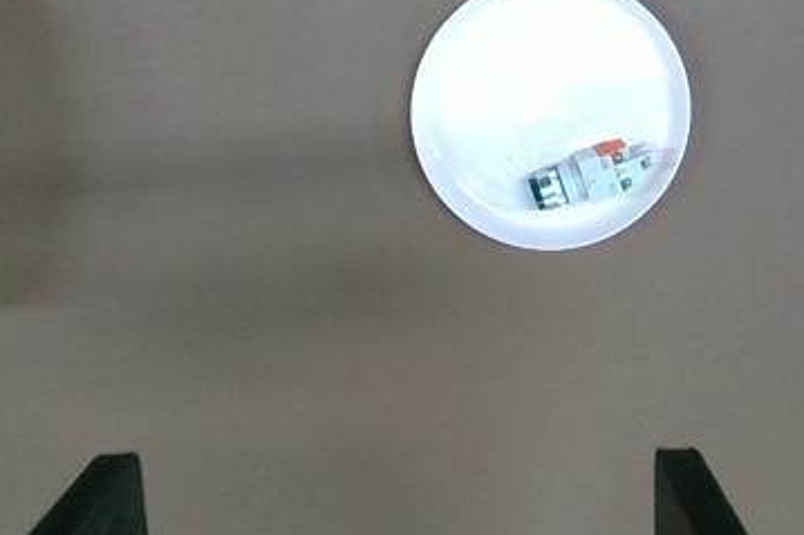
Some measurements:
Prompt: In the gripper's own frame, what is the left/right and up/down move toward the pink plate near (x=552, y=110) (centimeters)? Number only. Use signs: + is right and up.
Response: [+7.8, +3.8]

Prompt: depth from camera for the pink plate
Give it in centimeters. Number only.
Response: 58.3

